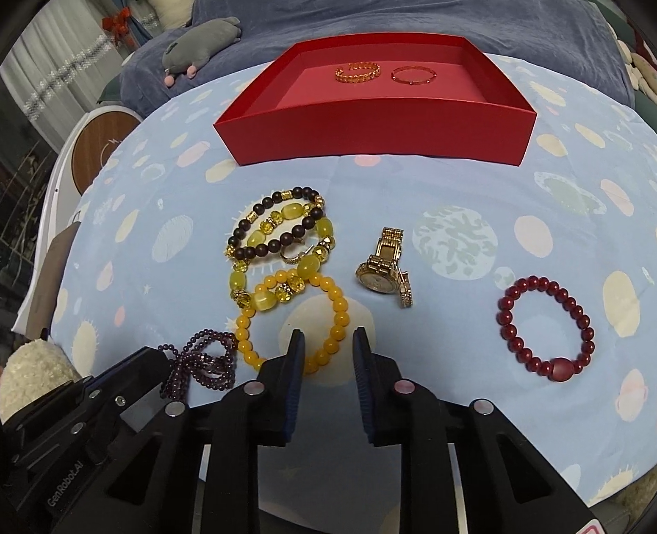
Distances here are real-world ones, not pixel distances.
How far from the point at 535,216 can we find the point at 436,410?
5.68 inches

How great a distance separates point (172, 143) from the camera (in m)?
0.303

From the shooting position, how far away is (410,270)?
0.444ft

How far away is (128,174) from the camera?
307mm

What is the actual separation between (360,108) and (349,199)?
0.206ft

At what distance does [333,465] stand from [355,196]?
0.513ft

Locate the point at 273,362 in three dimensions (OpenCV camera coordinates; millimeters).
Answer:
(-21, 36, 93)

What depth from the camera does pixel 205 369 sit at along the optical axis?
0.429 feet

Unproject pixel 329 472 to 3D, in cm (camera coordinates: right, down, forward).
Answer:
(0.0, 9.6, 9.5)

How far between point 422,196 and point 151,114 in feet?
2.288

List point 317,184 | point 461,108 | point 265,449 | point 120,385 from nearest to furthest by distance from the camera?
1. point 120,385
2. point 265,449
3. point 461,108
4. point 317,184

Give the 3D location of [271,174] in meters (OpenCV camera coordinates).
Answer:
(-0.046, -0.075, 0.199)

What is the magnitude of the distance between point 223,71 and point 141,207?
852 millimetres

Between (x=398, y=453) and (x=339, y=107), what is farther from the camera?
(x=339, y=107)

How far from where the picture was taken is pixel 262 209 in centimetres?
17.9

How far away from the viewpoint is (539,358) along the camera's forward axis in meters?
0.092

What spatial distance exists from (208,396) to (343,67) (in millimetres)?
399

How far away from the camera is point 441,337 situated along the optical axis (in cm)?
11.5

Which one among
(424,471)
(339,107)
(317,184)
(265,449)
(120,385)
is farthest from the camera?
(317,184)

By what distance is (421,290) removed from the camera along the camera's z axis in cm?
12.9

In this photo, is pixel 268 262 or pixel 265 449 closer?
pixel 265 449

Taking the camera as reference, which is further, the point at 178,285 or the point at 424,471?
the point at 178,285

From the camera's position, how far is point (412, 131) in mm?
155
